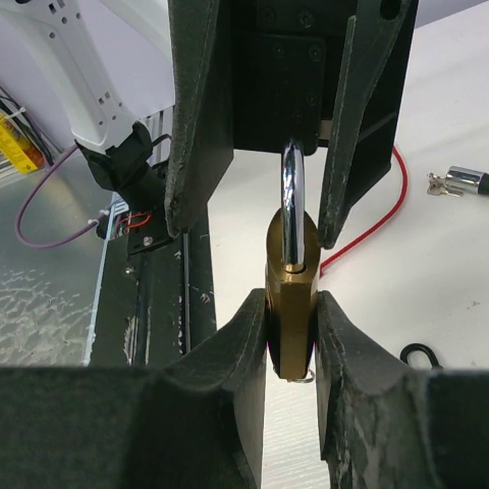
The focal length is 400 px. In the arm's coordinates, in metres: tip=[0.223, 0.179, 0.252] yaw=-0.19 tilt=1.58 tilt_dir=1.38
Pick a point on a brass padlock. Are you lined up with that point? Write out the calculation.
Brass padlock: at (292, 236)
Going straight down, the gripper lands at: (377, 455)
Gap right in the picture ≈ 0.013 m, after correcting for the viewing angle (in raw pixels, the point is left of the landing spot)
Gap up in the picture ≈ -0.011 m, after correcting for the viewing angle (in raw pixels, the point is above the landing spot)
Picture right, in the arm's axes = (cos(yaw), sin(yaw)) = (cos(-0.19), sin(-0.19)) = (0.982, -0.189)
Picture up, in the arm's axes = (-sin(yaw), cos(yaw)) = (0.189, 0.982)
Move = gap right * picture right + gap up * picture up = 0.013 * (0.982, -0.189) + (-0.011) * (0.189, 0.982) = (0.011, -0.013) m
Goal = tip + move = (0.223, 0.179) + (0.011, -0.013) = (0.234, 0.166) m
Length of the move = sqrt(0.011^2 + (-0.013)^2) = 0.017 m
Lined up (within 0.02 m)? 0.017 < 0.02, so yes
